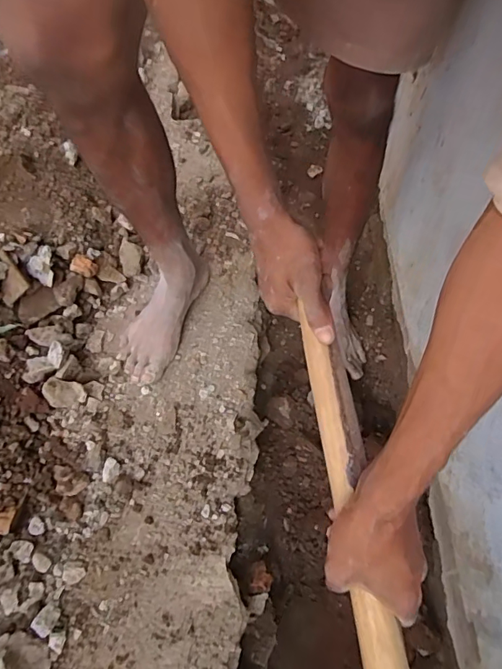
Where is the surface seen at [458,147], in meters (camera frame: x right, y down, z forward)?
(0.257, -0.232, 0.562)

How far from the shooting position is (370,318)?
957 mm

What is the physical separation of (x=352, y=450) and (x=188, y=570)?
1.231 feet

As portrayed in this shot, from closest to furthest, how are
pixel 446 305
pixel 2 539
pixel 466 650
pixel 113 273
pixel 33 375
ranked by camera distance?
pixel 446 305
pixel 466 650
pixel 2 539
pixel 33 375
pixel 113 273

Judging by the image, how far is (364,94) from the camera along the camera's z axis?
1.880 ft

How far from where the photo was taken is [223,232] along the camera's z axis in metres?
0.886

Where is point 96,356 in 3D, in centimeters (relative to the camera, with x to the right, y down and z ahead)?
(-25.4, 3.6, 77.9)

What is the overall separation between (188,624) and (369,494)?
416mm

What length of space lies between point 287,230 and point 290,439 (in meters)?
0.493

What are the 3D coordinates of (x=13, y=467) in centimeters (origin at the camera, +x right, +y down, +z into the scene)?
(-33.4, 18.8, 67.4)

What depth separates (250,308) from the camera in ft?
2.716

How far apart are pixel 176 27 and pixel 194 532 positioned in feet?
1.968

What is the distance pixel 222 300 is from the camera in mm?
824

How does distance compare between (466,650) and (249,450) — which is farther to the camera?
(249,450)

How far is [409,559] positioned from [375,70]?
52.3cm

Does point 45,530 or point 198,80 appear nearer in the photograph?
point 198,80

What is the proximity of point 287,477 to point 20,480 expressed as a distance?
412 mm

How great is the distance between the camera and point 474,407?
29.5 centimetres

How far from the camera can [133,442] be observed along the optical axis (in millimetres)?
718

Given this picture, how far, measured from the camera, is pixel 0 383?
2.247ft

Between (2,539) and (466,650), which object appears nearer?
(466,650)

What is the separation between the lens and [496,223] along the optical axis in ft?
0.865

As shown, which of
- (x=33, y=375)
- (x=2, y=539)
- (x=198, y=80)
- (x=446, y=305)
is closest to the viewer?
(x=446, y=305)
